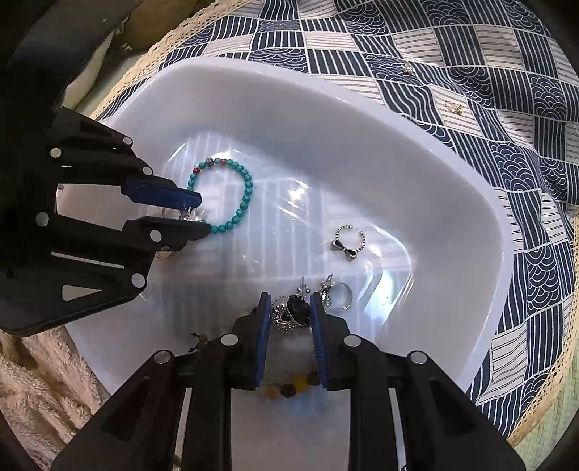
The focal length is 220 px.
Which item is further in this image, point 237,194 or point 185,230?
point 237,194

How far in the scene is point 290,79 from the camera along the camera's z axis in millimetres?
104

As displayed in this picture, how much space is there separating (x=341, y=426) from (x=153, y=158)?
0.27 meters

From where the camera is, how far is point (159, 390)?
1.88 inches

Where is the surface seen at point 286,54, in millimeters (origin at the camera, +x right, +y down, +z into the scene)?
(-2, -237, 210)

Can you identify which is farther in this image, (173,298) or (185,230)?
(173,298)

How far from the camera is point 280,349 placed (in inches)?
5.34

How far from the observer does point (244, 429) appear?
0.396 ft

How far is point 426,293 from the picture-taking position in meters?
0.13

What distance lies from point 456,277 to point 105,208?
26.7 centimetres

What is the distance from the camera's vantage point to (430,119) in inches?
7.06

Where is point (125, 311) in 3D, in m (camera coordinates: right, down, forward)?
(-0.142, 0.062, 0.149)

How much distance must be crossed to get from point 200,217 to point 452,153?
0.17 meters

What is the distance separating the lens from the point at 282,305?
0.13m

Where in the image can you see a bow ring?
(345, 241)

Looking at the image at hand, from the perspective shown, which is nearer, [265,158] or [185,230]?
[185,230]

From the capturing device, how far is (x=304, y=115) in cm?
11.8

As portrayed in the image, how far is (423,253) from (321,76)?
0.21 m

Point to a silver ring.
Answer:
[338, 295]
